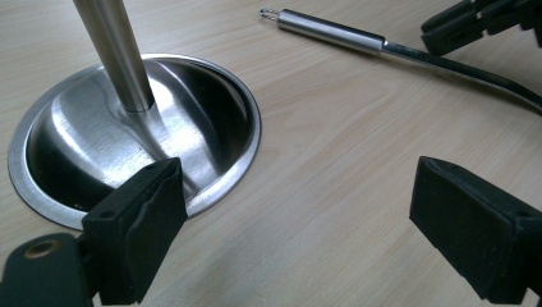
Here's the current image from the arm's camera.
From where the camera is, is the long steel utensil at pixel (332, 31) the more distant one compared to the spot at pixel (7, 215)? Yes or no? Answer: yes
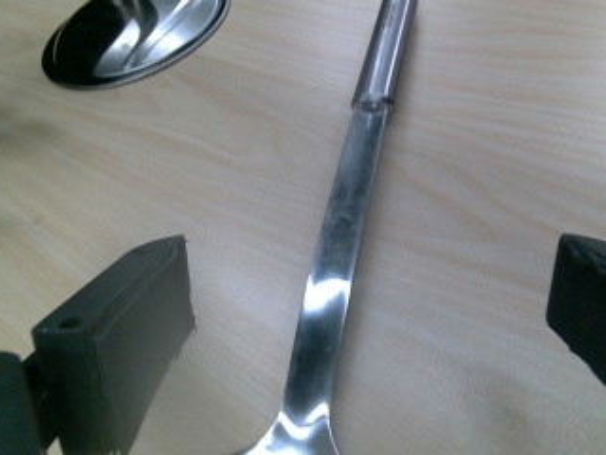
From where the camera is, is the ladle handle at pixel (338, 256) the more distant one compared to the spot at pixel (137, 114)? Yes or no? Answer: no
